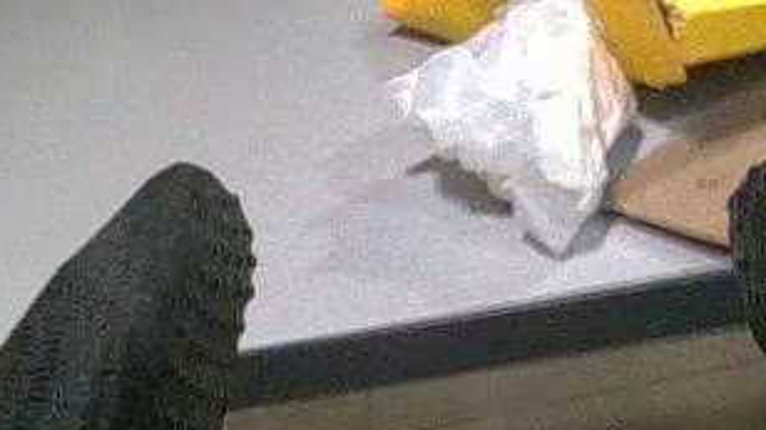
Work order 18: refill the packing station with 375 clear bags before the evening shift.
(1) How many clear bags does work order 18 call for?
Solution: 375 bags
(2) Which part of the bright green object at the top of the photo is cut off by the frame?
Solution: The object at the top is yellow, not green, and its upper part is cut off.
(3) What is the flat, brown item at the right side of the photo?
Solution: Possibly a piece of cardboard
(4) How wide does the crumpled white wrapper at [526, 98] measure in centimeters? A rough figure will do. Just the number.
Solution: 5
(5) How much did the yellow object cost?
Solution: Can't tell from the photo
